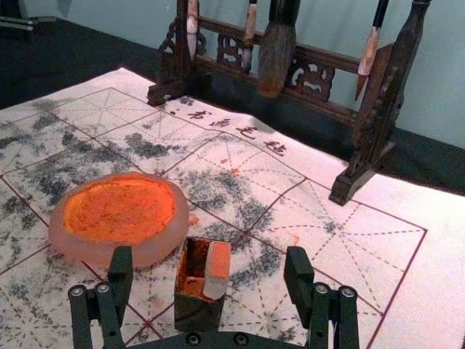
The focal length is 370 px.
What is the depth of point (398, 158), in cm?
36.4
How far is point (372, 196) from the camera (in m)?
0.313
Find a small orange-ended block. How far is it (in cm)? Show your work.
Pixel: (219, 250)
Edges: (214, 299), (220, 241)
Apparent span = sqrt((220 - 214)^2 + (299 - 241)^2) = 58 px
Actual span: about 2.8 cm
Distance = focal length * actual span / apparent span = 370 * 2.8 / 58 = 17.9 cm
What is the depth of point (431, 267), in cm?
25.1
